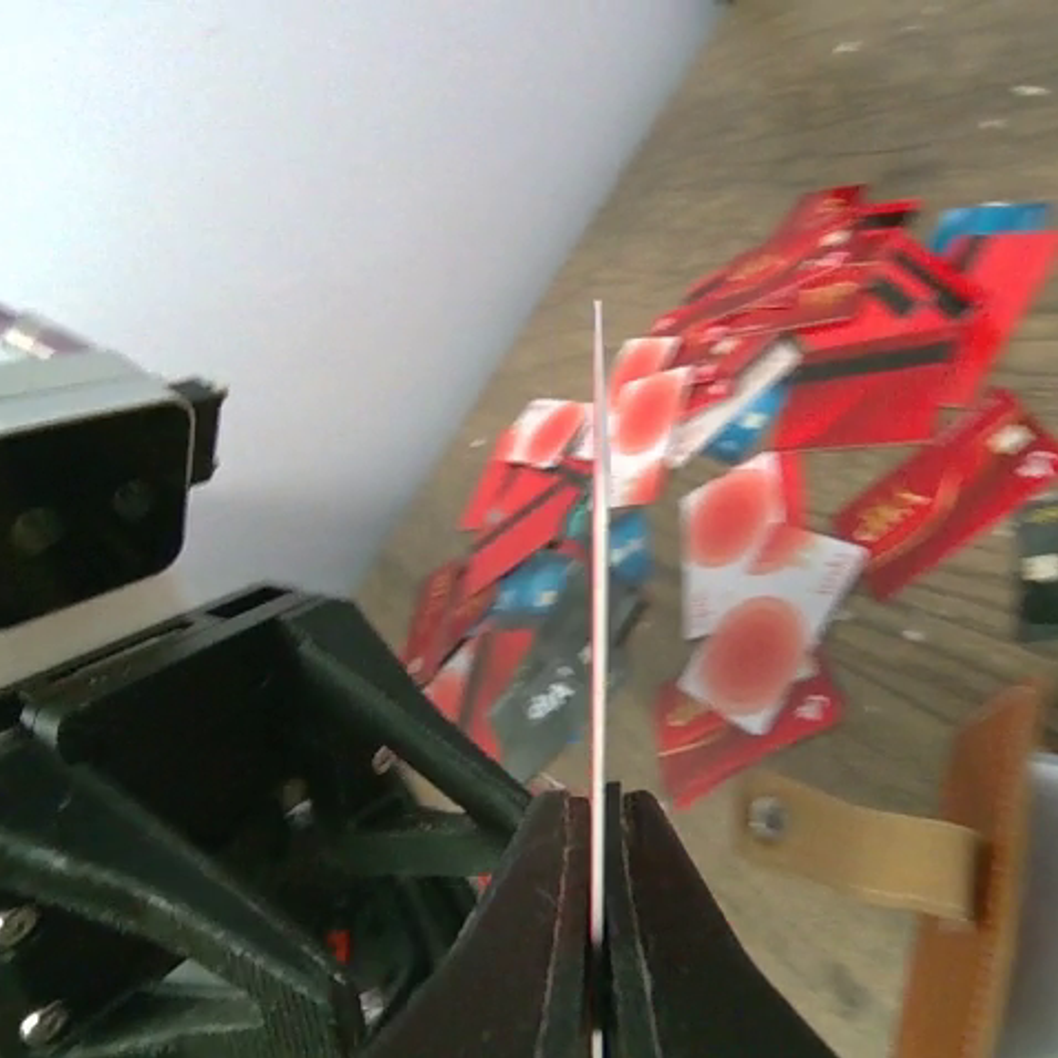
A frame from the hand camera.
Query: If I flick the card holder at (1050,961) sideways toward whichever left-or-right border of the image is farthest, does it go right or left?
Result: Left.
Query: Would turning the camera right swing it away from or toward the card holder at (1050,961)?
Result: Toward.
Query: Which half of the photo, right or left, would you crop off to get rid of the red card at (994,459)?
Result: Right.
